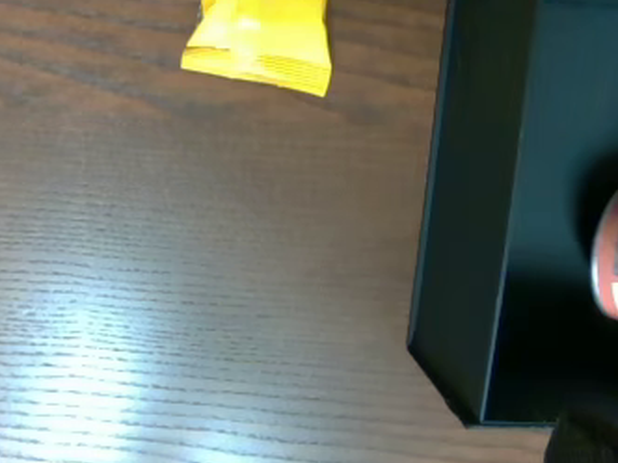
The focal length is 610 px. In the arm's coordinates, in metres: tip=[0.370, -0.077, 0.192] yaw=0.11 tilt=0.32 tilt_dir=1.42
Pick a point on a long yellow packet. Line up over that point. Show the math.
Long yellow packet: pixel (257, 41)
Where the gripper would land: (227, 230)
Error right in the picture ≈ 0.012 m
Error up in the picture ≈ 0.085 m
Picture right, in the arm's axes = (cos(yaw), sin(yaw)) = (cos(0.11), sin(0.11)) = (0.994, 0.110)
Picture up, in the arm's axes = (-sin(yaw), cos(yaw)) = (-0.110, 0.994)
Move = error right · picture right + error up · picture up = 0.012 · (0.994, 0.110) + 0.085 · (-0.110, 0.994) = (0.003, 0.086) m
Target = tip + move = (0.370, -0.077) + (0.003, 0.086) = (0.373, 0.009) m
Length of the move = √(0.003² + 0.086²) = 0.086 m
Lined up before the move (within 0.02 m)? 0.086 ≥ 0.02, so no
